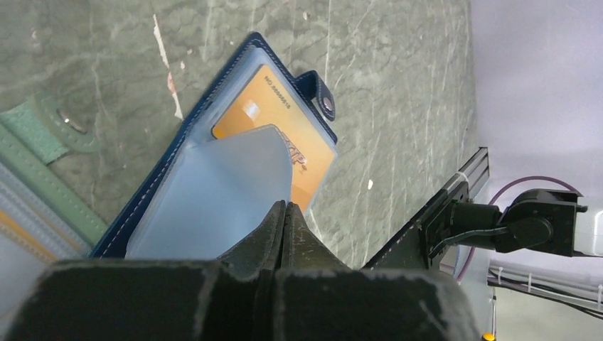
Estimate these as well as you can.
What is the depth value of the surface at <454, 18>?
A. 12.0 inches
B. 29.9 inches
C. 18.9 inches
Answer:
C
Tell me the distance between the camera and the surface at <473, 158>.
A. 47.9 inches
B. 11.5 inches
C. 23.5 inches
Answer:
C
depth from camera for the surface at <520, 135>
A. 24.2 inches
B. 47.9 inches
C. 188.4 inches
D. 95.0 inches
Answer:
A
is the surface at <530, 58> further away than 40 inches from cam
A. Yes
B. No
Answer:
B
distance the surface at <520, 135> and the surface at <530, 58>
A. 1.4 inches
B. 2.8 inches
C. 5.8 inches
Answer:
C
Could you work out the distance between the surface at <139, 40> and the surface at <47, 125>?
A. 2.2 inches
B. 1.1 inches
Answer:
A
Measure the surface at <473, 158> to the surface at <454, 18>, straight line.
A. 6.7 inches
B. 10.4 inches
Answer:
B
